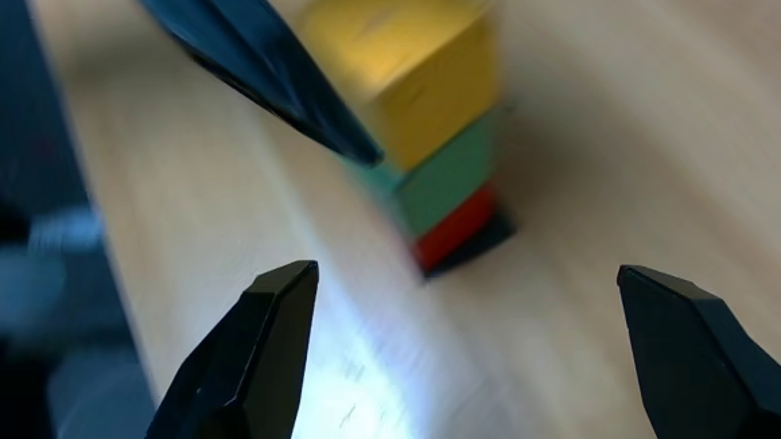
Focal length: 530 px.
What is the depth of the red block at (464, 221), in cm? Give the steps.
Actual size ≈ 4.3 cm
Endpoints: (417, 261), (494, 197)
Size in the image = √((494 − 417)² + (261 − 197)²) = 100 px
Depth = focal length × actual size / size in the image = 530 × 4.3 / 100 = 22.8 cm
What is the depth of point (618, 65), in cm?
27.3
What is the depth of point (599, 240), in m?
0.23
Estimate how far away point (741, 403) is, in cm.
8.1
